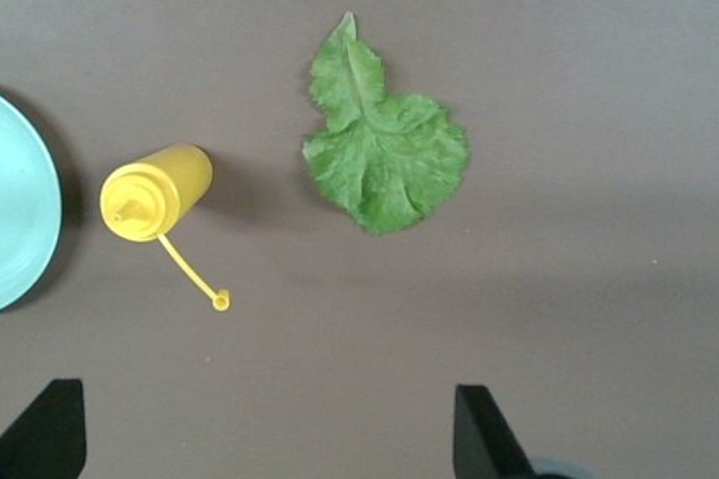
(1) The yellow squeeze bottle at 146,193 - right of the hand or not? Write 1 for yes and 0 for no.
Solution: 0
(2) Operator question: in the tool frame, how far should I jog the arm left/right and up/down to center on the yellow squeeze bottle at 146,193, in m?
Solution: The gripper should go 0.08 meters left and 0.02 meters up.
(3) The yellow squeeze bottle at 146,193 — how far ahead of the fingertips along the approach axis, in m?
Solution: Still 0.20 meters.
